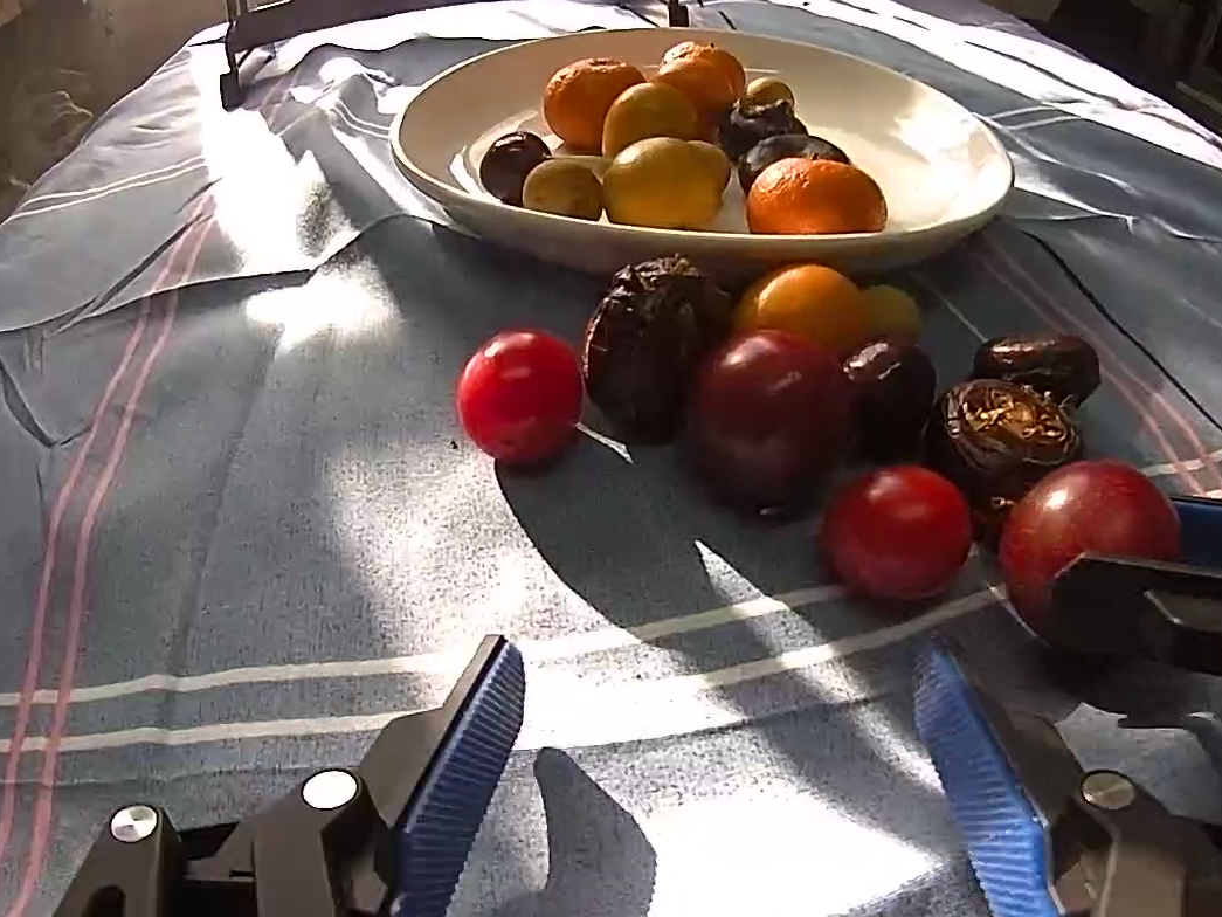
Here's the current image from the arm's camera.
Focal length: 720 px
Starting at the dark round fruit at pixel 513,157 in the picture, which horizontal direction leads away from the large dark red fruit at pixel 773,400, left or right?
Left
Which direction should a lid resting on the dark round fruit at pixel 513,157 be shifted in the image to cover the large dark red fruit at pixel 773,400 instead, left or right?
Right
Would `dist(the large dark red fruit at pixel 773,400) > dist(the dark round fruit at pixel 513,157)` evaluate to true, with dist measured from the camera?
No
